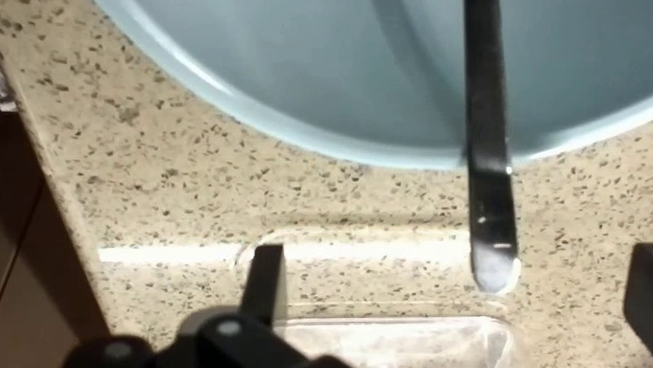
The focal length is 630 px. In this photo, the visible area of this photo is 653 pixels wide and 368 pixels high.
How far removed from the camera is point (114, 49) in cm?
23.6

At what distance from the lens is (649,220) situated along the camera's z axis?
316 mm

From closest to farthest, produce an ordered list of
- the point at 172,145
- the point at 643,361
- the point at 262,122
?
1. the point at 262,122
2. the point at 172,145
3. the point at 643,361

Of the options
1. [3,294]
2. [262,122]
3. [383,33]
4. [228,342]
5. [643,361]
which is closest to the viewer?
[228,342]

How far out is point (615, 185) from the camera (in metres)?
0.298

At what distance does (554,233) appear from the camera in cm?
31.9

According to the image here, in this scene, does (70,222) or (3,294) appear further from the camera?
(3,294)

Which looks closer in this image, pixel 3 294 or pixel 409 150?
pixel 409 150

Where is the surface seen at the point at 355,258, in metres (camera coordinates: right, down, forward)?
(0.015, 0.039, 0.325)

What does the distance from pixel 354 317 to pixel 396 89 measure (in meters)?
0.202

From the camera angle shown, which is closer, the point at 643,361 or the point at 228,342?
the point at 228,342

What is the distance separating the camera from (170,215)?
0.297 m

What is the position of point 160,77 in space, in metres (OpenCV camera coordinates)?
(-0.063, -0.041, 0.245)

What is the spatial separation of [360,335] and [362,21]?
0.745ft

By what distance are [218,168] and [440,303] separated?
15.7cm

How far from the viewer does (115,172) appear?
27.7cm

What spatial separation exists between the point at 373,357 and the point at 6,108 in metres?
0.252

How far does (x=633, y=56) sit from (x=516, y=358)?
0.267 m

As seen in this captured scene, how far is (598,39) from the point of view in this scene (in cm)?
18.7

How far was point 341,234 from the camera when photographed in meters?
0.312

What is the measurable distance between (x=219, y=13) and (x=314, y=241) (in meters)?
0.165

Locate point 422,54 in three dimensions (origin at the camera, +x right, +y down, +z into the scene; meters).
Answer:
(0.030, -0.040, 0.195)

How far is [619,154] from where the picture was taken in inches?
11.17
